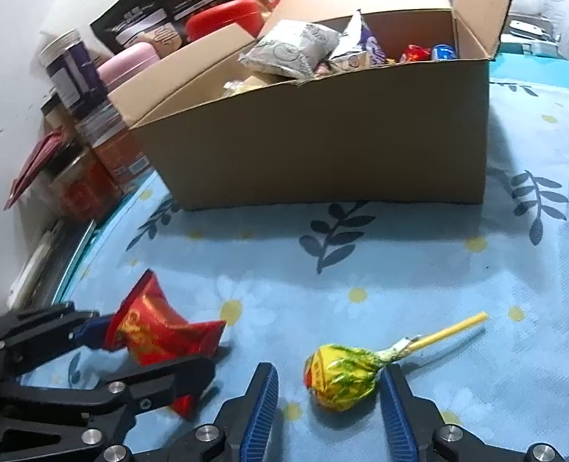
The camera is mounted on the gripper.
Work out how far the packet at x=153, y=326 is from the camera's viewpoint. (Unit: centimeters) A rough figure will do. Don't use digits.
Fourteen centimetres
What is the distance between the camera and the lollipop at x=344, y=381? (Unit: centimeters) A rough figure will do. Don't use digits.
Ten centimetres
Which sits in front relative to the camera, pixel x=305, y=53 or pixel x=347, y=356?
Pixel x=347, y=356
